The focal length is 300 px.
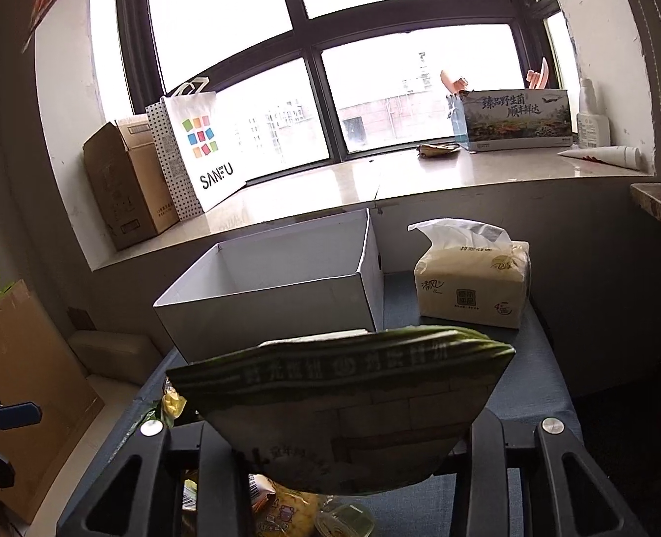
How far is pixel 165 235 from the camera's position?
2.463 ft

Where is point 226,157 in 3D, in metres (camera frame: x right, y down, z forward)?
(-0.383, -0.403, 1.003)

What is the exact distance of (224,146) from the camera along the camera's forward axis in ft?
3.270

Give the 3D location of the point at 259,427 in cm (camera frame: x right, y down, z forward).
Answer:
(-1.7, 3.6, 6.2)

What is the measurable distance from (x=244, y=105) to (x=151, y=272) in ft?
2.306

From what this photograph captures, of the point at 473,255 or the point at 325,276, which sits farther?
the point at 325,276

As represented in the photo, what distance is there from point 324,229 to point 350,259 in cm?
6.4

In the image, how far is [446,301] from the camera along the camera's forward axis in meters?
0.344

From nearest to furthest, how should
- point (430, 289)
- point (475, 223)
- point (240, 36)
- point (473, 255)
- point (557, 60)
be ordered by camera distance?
point (475, 223) < point (473, 255) < point (430, 289) < point (557, 60) < point (240, 36)

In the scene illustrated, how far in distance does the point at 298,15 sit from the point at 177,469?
113.8 centimetres

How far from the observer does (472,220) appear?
43.2 cm

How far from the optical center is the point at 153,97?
99.5 cm

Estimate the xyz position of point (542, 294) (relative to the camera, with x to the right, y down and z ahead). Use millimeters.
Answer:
(382, 47, 449)

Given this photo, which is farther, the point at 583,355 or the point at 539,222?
the point at 583,355

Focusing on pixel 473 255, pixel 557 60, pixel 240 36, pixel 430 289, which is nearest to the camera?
pixel 473 255

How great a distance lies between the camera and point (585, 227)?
1.221ft

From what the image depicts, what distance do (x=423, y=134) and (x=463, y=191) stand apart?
59.8cm

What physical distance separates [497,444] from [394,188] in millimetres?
475

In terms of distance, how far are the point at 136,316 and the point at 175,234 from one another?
0.310 meters

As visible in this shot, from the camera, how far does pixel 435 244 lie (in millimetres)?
377

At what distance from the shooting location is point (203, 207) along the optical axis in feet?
2.811

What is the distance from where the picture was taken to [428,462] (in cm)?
6.3
